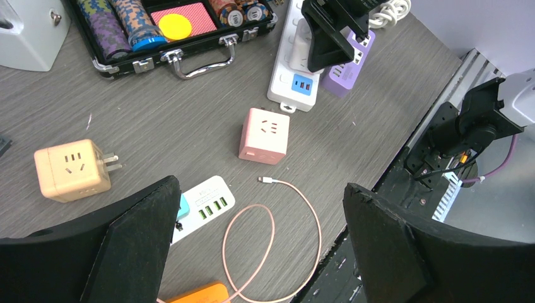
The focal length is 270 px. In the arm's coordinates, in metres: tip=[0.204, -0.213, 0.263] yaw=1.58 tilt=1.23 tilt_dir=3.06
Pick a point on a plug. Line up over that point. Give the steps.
Plug: at (73, 170)
Where the gripper would land: (219, 226)
Offset right in the image: about -0.171 m
Offset up in the image: about 0.052 m
Image right, in the arm's axes = (cos(yaw), sin(yaw)) = (cos(1.58), sin(1.58)) = (-0.009, 1.000)
Image up, in the arm's axes = (-sin(yaw), cos(yaw)) = (-1.000, -0.009)
Move = offset right * image right + offset up * image up = -0.171 * (-0.009, 1.000) + 0.052 * (-1.000, -0.009) = (-0.050, -0.171) m
Target = tip + move = (0.204, -0.213) + (-0.050, -0.171) = (0.154, -0.384) m
Distance to move = sqrt((-0.050)^2 + (-0.171)^2) = 0.178 m
Lined up before the move (within 0.02 m)? 0.178 >= 0.02, so no
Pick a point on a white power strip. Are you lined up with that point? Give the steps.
White power strip: at (211, 200)
Where the gripper would land: (219, 226)
Offset right in the image: about -0.016 m
Offset up in the image: about 0.030 m
Image right, in the arm's axes = (cos(yaw), sin(yaw)) = (cos(1.58), sin(1.58)) = (-0.009, 1.000)
Image up, in the arm's axes = (-sin(yaw), cos(yaw)) = (-1.000, -0.009)
Move = offset right * image right + offset up * image up = -0.016 * (-0.009, 1.000) + 0.030 * (-1.000, -0.009) = (-0.030, -0.016) m
Target = tip + move = (0.204, -0.213) + (-0.030, -0.016) = (0.174, -0.229) m
Distance to move = sqrt((-0.030)^2 + (-0.016)^2) = 0.034 m
Lined up (within 0.02 m)? 0.034 >= 0.02, so no
